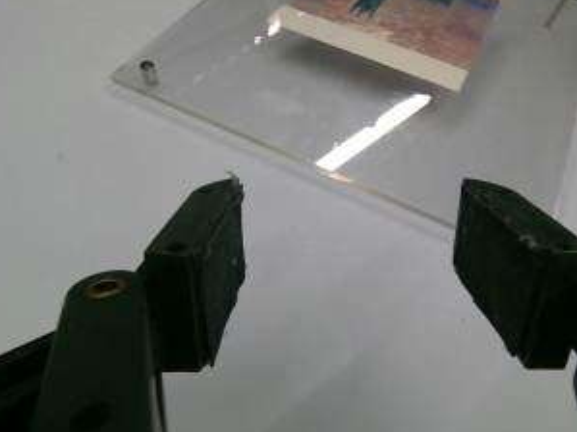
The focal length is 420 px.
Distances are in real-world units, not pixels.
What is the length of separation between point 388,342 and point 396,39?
0.640 ft

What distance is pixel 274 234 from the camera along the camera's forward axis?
0.189m

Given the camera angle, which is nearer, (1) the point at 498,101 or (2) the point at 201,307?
(2) the point at 201,307

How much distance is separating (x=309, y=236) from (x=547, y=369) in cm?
12.2

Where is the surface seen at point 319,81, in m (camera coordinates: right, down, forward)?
(0.021, -0.089, 0.277)

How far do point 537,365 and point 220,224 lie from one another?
6.8 cm

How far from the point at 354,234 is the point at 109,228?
10.6 cm

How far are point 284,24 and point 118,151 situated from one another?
0.135 meters

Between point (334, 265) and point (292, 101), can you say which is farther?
point (292, 101)

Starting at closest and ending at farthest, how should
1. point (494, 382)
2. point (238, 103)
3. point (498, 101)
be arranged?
point (494, 382) < point (238, 103) < point (498, 101)

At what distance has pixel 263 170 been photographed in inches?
8.50

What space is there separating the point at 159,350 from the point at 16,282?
121mm

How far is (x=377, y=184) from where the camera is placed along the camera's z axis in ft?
0.713

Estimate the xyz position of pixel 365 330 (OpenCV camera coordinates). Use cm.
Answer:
(3.0, 4.5, 16.2)

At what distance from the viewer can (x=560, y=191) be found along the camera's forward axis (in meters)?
0.228

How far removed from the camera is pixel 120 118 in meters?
0.233

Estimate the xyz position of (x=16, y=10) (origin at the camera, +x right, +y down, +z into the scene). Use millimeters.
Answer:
(-183, -139, 297)

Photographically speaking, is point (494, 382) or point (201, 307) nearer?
point (201, 307)

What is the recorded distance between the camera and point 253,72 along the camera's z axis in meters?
0.276

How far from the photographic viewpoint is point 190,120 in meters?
0.237

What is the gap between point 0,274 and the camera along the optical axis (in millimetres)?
165

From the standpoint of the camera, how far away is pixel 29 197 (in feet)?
0.626

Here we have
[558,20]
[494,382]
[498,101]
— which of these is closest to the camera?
[494,382]
